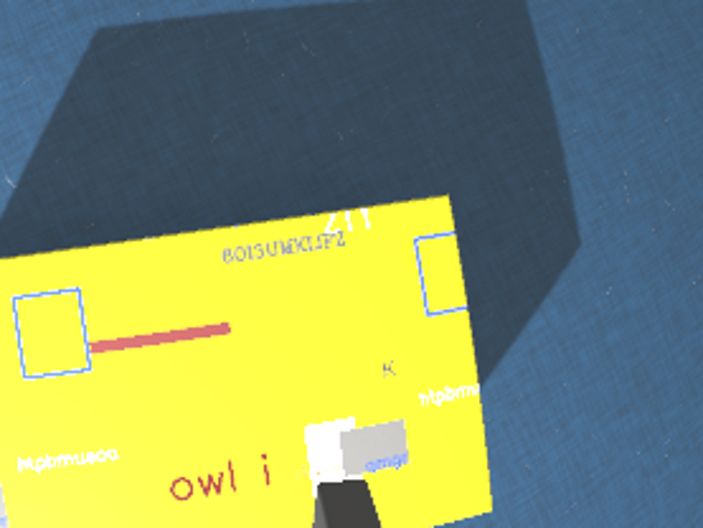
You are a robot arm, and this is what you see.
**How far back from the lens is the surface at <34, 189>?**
~30.4 centimeters

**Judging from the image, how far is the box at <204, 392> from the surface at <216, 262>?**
~4.3 centimeters

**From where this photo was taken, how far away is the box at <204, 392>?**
~23.6 centimeters

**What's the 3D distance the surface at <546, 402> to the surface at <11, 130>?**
~28.5 centimeters

